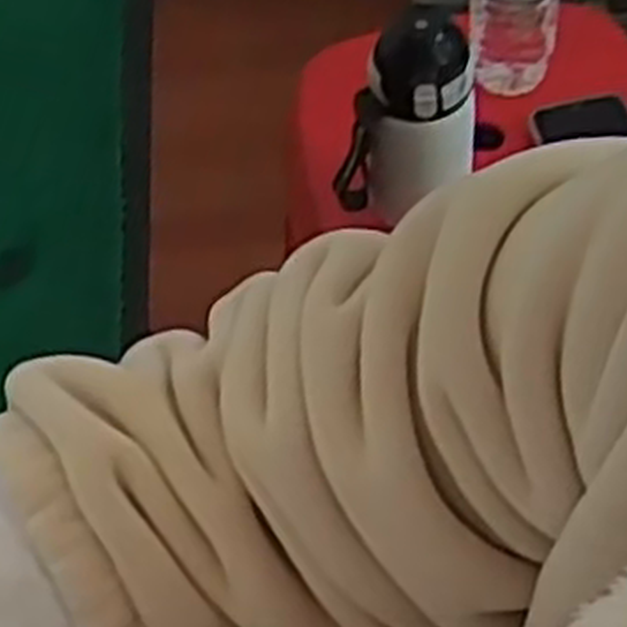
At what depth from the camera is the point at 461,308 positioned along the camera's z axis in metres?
0.36

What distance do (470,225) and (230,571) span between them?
0.456 feet

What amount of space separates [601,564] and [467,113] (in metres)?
0.61

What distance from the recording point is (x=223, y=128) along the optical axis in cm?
163.7

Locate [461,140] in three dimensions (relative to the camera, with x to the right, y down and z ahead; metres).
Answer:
(0.104, -0.122, 0.901)

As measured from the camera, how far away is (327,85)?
1.07m

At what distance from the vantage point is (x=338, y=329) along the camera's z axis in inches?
15.02

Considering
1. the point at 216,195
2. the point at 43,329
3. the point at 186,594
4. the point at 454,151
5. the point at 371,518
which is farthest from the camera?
the point at 216,195

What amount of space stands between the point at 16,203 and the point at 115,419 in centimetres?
22.4

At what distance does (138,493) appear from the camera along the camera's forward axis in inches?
15.76

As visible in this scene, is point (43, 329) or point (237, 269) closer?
point (43, 329)

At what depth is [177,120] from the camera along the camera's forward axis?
1.60 meters

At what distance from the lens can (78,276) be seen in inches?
22.13

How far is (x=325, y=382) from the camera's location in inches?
14.78

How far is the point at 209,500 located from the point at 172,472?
16 millimetres

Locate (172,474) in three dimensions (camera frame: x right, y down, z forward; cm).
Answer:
(-4.5, 5.2, 40.4)

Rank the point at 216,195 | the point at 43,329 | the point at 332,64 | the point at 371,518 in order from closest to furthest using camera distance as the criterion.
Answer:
the point at 371,518, the point at 43,329, the point at 332,64, the point at 216,195

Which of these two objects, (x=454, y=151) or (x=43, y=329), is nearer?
(x=43, y=329)

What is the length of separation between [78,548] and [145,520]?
23 millimetres

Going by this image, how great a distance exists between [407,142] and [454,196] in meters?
0.51

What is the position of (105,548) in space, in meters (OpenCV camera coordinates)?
(-0.066, 0.075, 0.398)

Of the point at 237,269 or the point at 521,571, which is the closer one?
the point at 521,571

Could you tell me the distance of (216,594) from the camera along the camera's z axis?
1.348 ft
